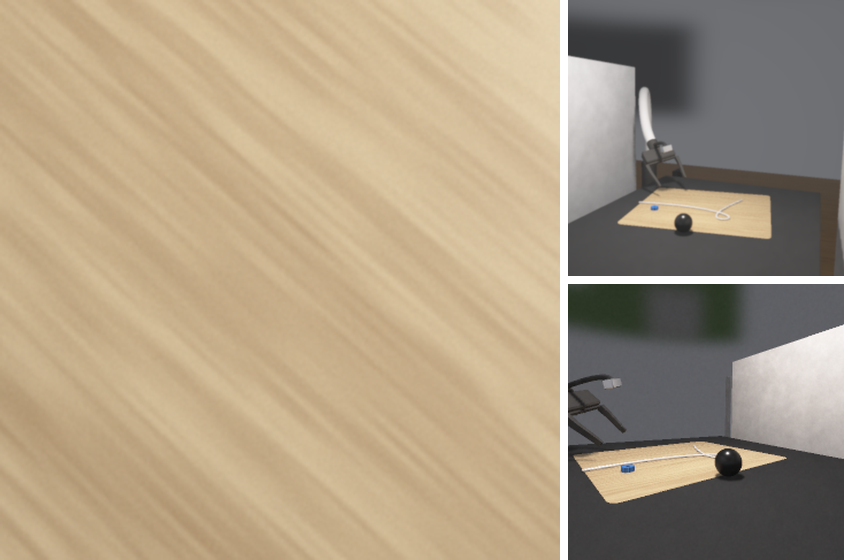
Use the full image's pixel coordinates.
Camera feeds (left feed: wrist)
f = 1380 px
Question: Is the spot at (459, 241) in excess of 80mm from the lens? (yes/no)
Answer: yes

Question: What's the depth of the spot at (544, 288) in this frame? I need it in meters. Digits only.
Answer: 0.189

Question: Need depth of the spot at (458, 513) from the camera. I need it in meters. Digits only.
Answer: 0.189

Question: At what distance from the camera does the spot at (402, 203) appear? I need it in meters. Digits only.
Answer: 0.197

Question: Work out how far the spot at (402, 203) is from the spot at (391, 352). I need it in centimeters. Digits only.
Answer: 2.1

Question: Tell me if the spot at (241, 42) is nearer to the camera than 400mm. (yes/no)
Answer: yes

